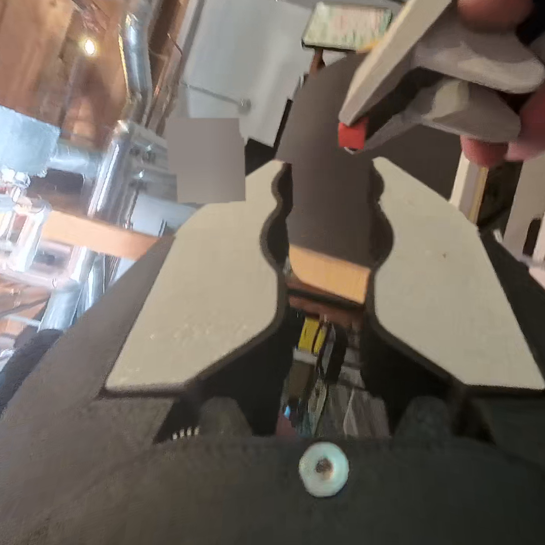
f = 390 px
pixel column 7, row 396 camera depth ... 171 cm.
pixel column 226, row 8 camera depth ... 435 cm.
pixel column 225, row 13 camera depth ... 436 cm.
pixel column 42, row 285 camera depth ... 318 cm.
